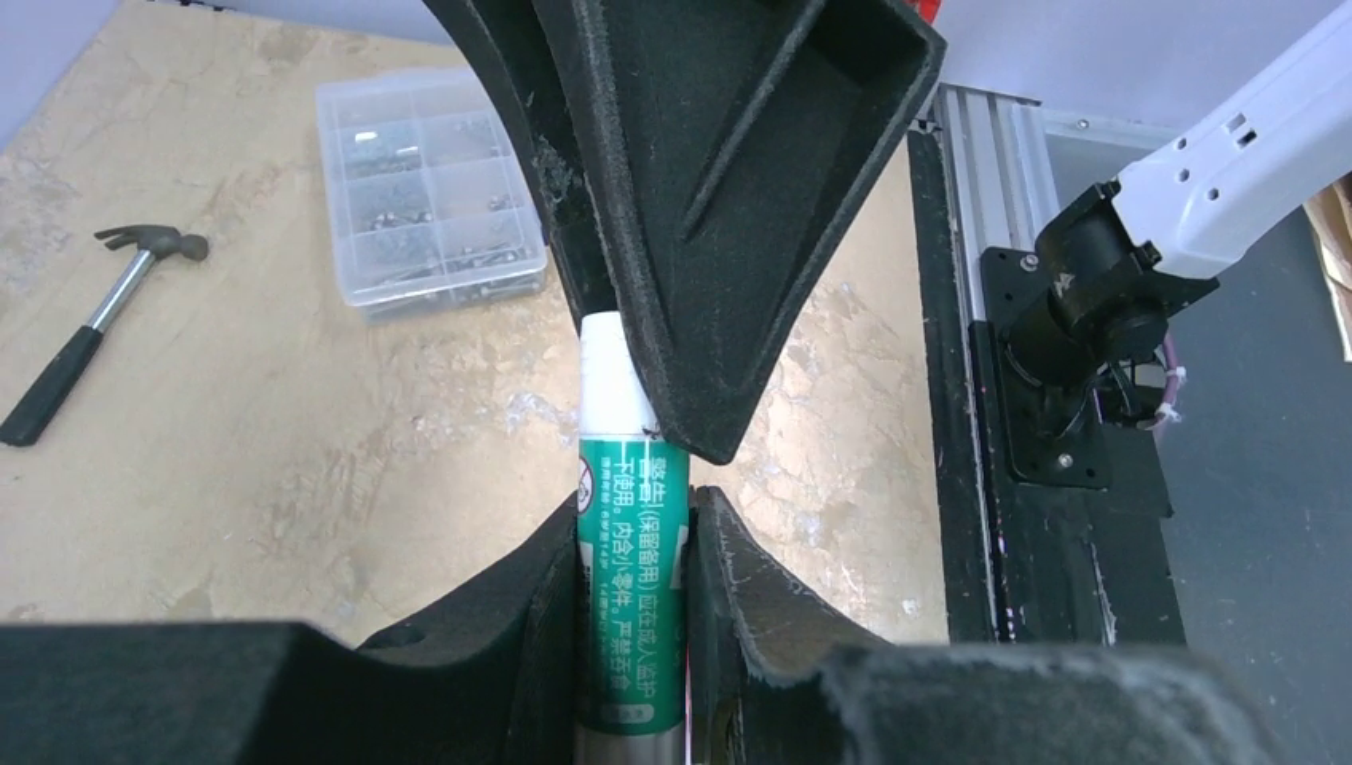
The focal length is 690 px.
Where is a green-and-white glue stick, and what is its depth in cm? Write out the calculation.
Location: (635, 469)
Edge pixels: (579, 538), (686, 539)
Size in pixels = sqrt((686 - 579)^2 + (539 - 538)^2) = 107 px
Physical size: about 1.8 cm
Distance = focal length * physical size / size in pixels = 690 * 1.8 / 107 = 11.6 cm
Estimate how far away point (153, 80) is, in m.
0.56
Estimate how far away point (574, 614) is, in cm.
8.3
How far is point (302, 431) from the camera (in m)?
0.43
